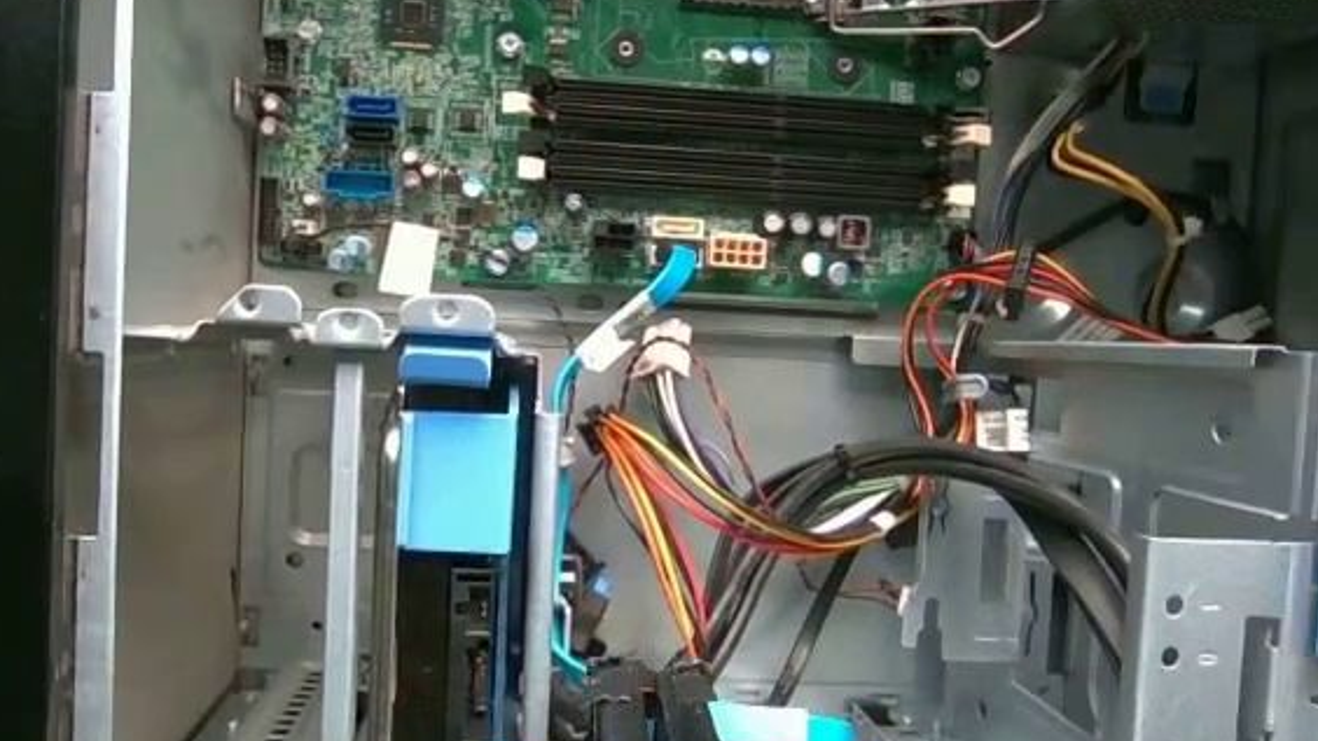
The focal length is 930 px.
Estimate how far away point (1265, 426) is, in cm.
19.4
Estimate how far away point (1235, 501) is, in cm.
20.2
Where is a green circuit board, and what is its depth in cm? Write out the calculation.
Location: (407, 1)
Endpoints: (267, 43), (919, 43)
Apparent size = 919 - 267 = 652 px
Physical size ≈ 22.3 cm
Depth = focal length * physical size / apparent size = 930 * 22.3 / 652 = 31.8 cm
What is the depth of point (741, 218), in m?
0.320
